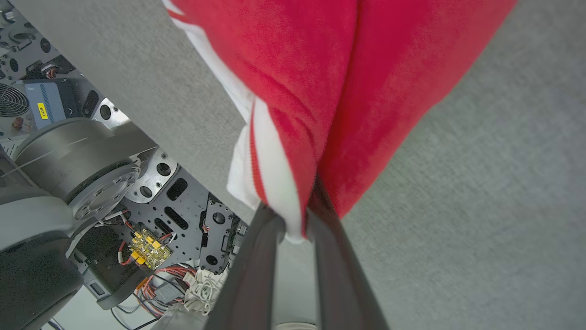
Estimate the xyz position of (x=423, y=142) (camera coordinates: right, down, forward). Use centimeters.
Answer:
(6.3, -1.0, 10.6)

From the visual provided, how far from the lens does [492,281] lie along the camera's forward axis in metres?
0.130

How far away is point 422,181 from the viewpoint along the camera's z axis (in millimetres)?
113

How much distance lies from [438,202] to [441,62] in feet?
0.230

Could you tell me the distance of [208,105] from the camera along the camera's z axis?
0.135 meters

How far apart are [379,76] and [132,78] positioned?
151 millimetres

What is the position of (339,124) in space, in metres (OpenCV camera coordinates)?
(0.023, -0.018, 0.107)

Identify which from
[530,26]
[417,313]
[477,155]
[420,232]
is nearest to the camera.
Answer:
[530,26]

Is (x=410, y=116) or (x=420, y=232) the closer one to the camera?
(x=410, y=116)

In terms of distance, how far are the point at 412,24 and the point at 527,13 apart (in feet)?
0.152

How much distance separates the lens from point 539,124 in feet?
0.306

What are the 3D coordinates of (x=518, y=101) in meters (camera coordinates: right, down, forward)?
(0.098, -0.026, 0.092)

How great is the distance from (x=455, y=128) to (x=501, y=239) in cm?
7.2

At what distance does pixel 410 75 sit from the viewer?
0.092 m

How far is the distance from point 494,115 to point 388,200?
0.202ft

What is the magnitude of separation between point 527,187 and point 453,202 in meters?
0.035

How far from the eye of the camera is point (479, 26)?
82 millimetres

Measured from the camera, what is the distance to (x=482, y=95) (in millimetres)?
93

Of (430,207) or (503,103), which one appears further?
(430,207)

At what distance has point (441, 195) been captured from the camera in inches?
4.51

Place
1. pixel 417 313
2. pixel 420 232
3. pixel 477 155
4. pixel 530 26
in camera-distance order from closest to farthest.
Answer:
pixel 530 26
pixel 477 155
pixel 420 232
pixel 417 313

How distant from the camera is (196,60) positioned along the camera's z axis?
12.3 cm
